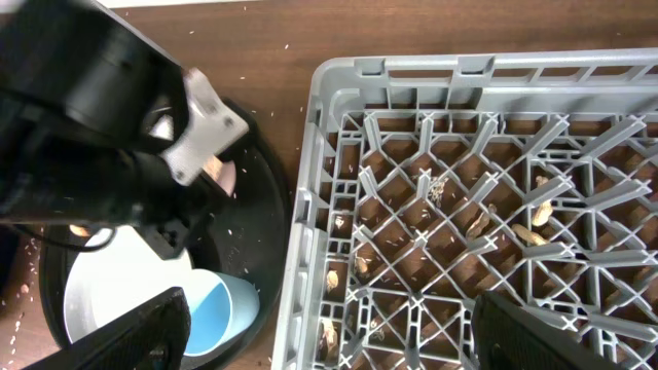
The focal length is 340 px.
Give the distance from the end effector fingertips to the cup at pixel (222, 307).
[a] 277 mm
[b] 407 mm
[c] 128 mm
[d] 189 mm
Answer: [a] 277 mm
